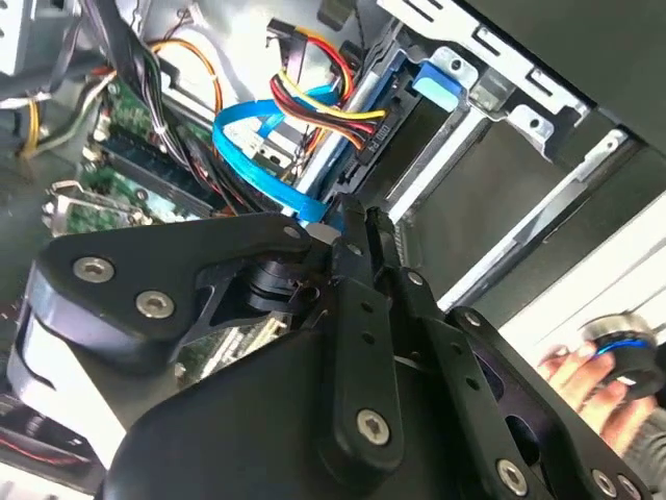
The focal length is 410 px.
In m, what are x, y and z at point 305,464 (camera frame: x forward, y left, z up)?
(0.061, 0.004, -0.032)

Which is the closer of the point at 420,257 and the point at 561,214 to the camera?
the point at 561,214

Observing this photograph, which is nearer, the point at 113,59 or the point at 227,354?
the point at 113,59

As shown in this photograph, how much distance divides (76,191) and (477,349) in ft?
1.089

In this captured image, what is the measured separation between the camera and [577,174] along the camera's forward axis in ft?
0.479

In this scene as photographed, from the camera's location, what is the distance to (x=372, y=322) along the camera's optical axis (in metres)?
0.087

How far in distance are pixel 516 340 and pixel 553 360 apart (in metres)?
0.039

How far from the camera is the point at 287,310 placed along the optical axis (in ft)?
0.366

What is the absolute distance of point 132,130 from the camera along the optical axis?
0.312m

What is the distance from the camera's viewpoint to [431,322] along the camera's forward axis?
9.9 cm

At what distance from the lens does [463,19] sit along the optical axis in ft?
0.402

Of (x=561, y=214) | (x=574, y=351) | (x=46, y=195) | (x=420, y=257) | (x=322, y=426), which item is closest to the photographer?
(x=322, y=426)

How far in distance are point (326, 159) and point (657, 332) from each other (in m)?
0.400

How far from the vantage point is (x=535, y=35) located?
0.392ft

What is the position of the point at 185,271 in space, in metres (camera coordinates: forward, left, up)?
(0.081, 0.029, -0.005)

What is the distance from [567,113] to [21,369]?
0.167m

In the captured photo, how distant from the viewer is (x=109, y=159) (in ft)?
1.027

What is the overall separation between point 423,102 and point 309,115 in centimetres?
4.2

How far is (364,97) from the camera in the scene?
6.22 inches

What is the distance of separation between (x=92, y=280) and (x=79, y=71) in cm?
23.8

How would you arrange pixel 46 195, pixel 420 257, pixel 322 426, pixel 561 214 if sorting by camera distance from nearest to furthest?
pixel 322 426 < pixel 561 214 < pixel 420 257 < pixel 46 195

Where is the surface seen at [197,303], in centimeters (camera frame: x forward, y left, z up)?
(8.0, 2.6, -1.1)

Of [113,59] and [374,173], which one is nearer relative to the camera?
[374,173]
